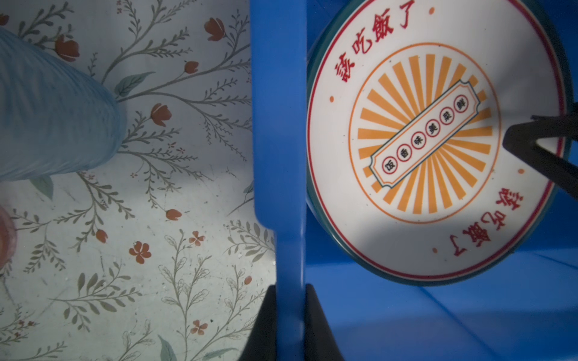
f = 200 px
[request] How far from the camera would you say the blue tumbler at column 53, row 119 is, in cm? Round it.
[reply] 10 centimetres
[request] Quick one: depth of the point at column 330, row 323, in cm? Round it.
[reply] 13 centimetres
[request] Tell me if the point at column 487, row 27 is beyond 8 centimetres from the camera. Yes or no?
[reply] Yes
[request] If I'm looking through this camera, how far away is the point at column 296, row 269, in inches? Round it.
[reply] 3 inches
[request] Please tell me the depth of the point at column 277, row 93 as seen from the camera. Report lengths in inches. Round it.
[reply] 3 inches
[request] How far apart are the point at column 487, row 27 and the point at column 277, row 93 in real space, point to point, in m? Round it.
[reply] 0.17 metres
